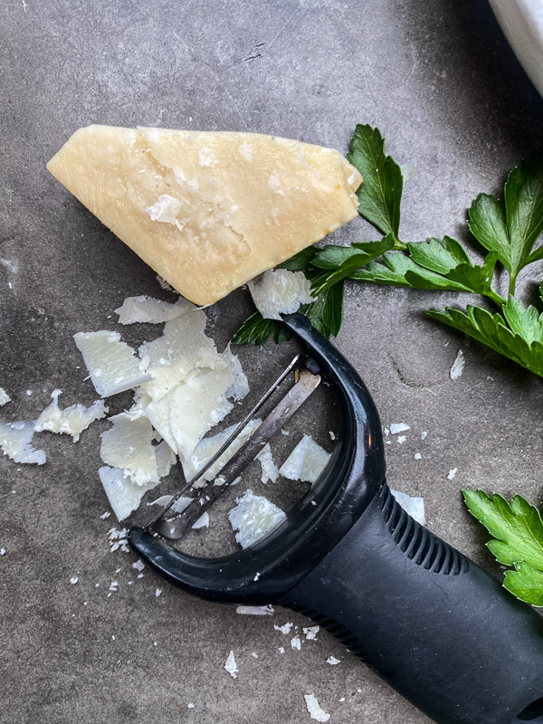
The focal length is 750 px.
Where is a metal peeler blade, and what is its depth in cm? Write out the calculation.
Pixel: (242, 452)
Edges: (163, 536), (317, 366)
Span in the image = √((317 − 163)² + (536 − 366)²) = 229 px
Real span ≈ 6.3 cm
Depth = focal length × real span / span in the image = 750 × 6.3 / 229 = 20.6 cm
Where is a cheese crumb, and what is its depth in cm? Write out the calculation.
Pixel: (150, 309)
Edges: (115, 312), (194, 308)
Span in the image = √((194 − 115)² + (312 − 308)²) = 79 px
Real span ≈ 2.2 cm
Depth = focal length × real span / span in the image = 750 × 2.2 / 79 = 20.9 cm
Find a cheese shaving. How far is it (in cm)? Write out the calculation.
Pixel: (192, 410)
Edges: (163, 437), (231, 372)
Span in the image = √((231 − 163)² + (437 − 372)²) = 94 px
Real span ≈ 2.6 cm
Depth = focal length × real span / span in the image = 750 × 2.6 / 94 = 20.7 cm
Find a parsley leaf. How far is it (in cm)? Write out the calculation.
Pixel: (376, 180)
Edges: (360, 124), (395, 240)
Span in the image = √((395 − 360)² + (240 − 124)²) = 121 px
Real span ≈ 3.2 cm
Depth = focal length × real span / span in the image = 750 × 3.2 / 121 = 19.8 cm
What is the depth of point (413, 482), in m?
0.215
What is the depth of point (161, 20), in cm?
20.4
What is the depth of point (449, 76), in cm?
20.7
